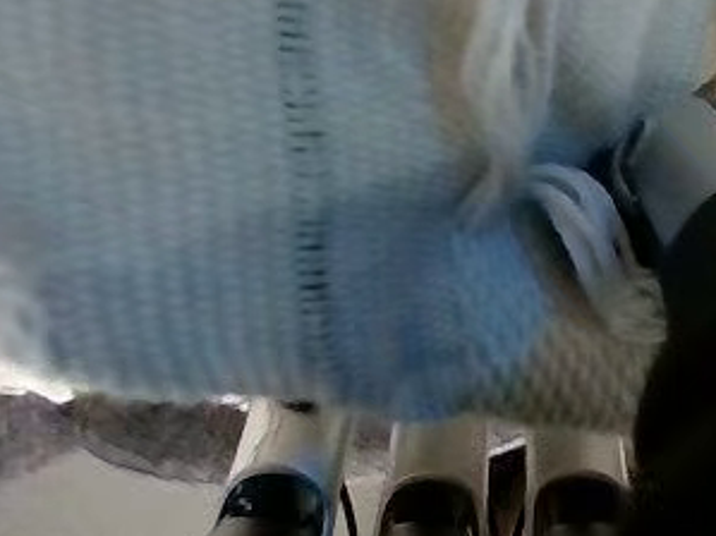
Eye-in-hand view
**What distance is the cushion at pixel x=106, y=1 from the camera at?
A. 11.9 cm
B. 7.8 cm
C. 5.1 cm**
B

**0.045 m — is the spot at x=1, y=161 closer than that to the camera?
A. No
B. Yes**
A

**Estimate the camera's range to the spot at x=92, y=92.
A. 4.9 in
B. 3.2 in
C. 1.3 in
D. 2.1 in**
B

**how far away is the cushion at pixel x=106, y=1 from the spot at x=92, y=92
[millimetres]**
9 mm

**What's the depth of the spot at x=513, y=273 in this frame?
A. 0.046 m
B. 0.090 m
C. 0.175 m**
B

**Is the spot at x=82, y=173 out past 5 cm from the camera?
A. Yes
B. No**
A

